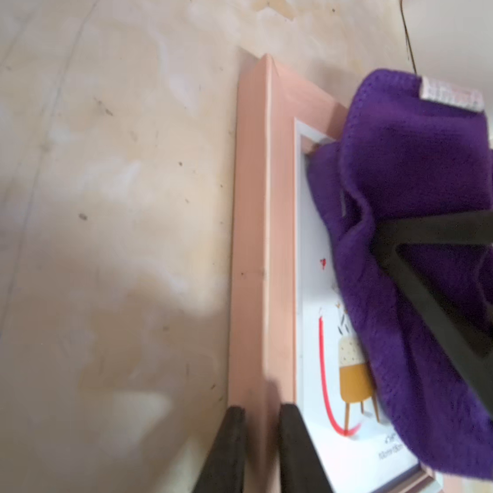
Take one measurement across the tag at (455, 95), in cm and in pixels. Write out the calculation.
Physical span ≈ 2.6 cm
Edges: (421, 87), (484, 102)
Span in pixels = sqrt((484 - 421)^2 + (102 - 87)^2) = 65 px
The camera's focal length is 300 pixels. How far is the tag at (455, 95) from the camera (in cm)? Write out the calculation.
Distance = focal length * physical span / span in pixels = 300 * 2.6 / 65 = 12.0 cm
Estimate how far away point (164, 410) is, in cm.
9.2
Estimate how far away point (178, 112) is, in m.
0.109
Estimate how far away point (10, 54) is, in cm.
8.0
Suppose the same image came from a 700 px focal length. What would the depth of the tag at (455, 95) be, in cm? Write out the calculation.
Distance = focal length * physical span / span in pixels = 700 * 2.6 / 65 = 28.0 cm
